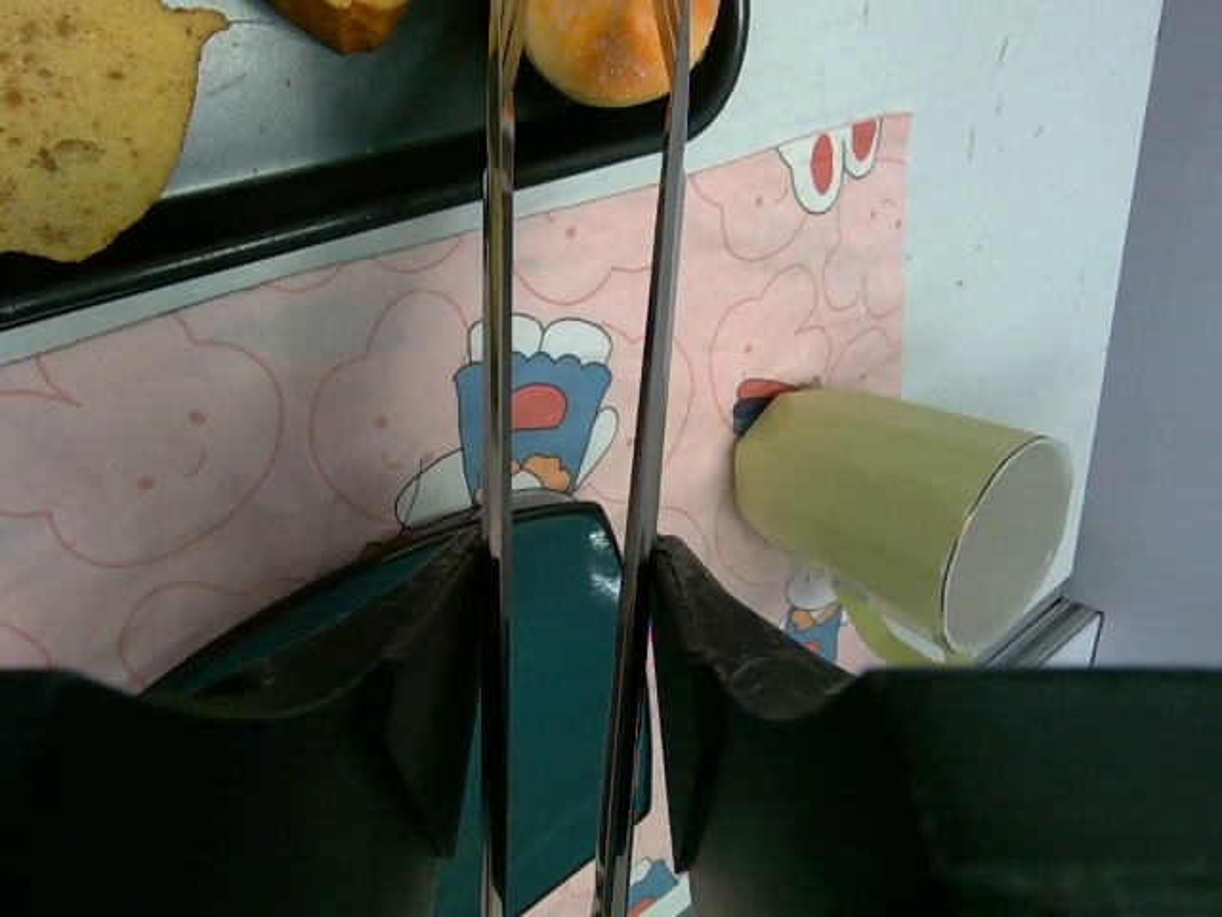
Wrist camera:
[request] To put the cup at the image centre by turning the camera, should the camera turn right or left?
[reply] Right.
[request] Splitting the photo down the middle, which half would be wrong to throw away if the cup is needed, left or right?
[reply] Right.
